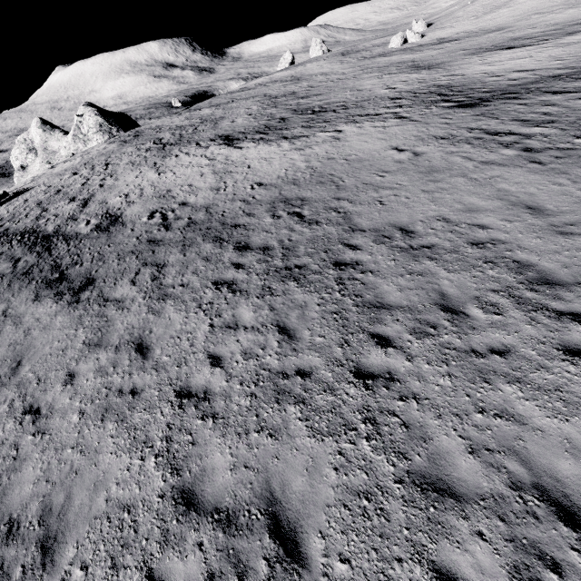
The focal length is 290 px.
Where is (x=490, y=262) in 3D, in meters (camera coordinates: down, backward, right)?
(-0.77, -8.06, 5.56)

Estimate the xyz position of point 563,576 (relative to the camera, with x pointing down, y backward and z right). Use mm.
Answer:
(3551, -3613, 3393)

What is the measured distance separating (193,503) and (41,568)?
2.54m

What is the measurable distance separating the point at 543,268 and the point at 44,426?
12916 millimetres

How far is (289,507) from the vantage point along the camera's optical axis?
15.4 feet

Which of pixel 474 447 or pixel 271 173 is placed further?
pixel 271 173

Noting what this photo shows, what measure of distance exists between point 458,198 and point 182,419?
11817 millimetres

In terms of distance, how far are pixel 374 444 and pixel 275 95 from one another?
52.9m

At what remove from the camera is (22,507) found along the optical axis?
18.1 feet

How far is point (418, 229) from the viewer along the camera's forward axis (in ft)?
32.9

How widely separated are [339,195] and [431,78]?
93.3ft

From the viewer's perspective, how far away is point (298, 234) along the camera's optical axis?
11.4m

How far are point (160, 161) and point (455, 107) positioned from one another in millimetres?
24224

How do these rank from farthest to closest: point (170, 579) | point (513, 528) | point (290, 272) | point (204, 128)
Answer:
point (204, 128) → point (290, 272) → point (170, 579) → point (513, 528)

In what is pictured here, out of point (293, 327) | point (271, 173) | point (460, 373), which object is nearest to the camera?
point (460, 373)

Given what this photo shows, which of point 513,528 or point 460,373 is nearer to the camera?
point 513,528

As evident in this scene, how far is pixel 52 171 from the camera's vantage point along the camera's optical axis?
121 feet

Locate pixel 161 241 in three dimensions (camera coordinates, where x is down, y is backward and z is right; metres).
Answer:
(-2.27, -13.35, -5.95)

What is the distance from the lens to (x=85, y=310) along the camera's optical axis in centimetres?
1021

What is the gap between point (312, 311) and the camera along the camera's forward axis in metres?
7.97

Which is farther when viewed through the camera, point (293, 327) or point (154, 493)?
point (293, 327)

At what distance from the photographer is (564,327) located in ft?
20.2

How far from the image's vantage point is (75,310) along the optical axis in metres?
10.3
